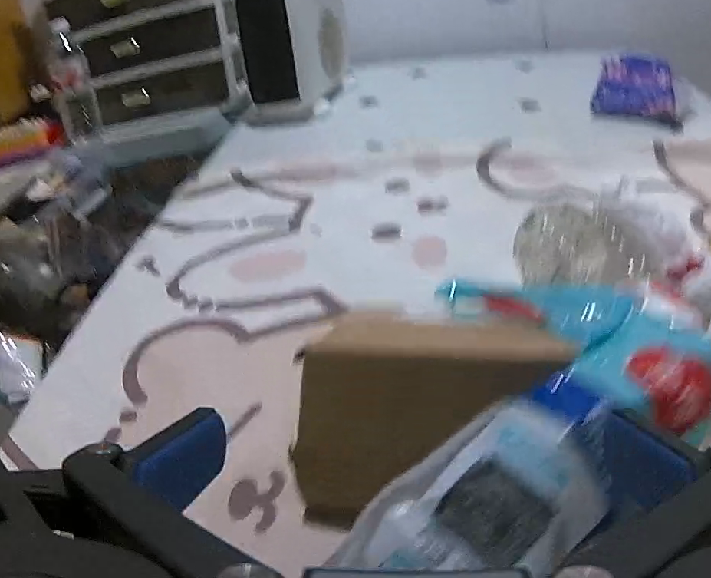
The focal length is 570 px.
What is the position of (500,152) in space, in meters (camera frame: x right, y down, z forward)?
(0.148, -0.141, 0.565)

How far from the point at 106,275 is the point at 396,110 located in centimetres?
49.2

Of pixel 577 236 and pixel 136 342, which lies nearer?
pixel 577 236

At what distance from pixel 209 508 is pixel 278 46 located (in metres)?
0.62

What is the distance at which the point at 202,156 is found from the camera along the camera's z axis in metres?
0.88

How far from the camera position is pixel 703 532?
6.5 centimetres

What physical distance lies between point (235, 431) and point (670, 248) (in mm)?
296

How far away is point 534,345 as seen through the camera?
0.22 m

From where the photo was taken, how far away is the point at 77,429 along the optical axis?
1.136ft

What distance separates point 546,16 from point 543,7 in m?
0.02

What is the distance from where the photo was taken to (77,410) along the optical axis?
0.36 meters

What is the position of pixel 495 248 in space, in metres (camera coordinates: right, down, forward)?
(0.110, -0.032, 0.443)

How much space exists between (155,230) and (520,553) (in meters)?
0.51

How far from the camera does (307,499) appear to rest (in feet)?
0.88

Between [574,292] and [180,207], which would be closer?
[574,292]

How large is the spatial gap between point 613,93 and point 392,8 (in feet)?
1.74

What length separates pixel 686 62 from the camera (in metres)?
0.95

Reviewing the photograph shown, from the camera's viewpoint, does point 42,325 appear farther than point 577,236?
Yes

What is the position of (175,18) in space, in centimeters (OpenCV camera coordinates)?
(-30.6, -44.0, 83.6)

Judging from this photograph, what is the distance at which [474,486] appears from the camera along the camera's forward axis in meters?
0.17

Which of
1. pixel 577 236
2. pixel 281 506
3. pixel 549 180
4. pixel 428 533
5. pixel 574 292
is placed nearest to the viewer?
pixel 428 533

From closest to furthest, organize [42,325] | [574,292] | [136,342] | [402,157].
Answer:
[574,292] < [136,342] < [402,157] < [42,325]

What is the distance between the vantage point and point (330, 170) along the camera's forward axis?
604 mm
